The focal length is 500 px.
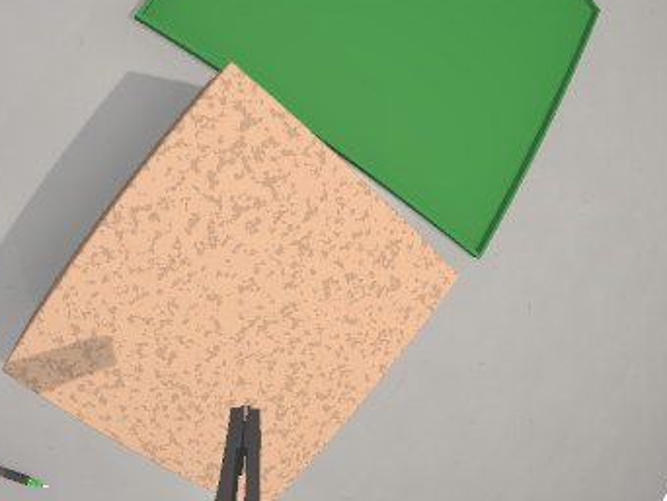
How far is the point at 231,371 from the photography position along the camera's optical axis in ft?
0.77

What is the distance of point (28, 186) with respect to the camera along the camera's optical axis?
0.26 m

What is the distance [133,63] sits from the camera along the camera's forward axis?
0.27 metres

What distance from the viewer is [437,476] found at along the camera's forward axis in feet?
1.45

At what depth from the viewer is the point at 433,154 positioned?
362mm

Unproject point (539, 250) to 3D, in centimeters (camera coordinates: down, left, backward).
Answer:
(0.0, -18.9, -42.8)

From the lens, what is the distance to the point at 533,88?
38.8 cm

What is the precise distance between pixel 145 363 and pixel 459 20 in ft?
1.07

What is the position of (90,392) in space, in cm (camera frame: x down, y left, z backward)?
(6.9, 11.5, -21.0)

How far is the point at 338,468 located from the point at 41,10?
1.345ft

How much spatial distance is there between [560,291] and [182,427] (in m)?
0.37

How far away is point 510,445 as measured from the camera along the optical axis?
0.47 metres

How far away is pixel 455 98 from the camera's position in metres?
0.36
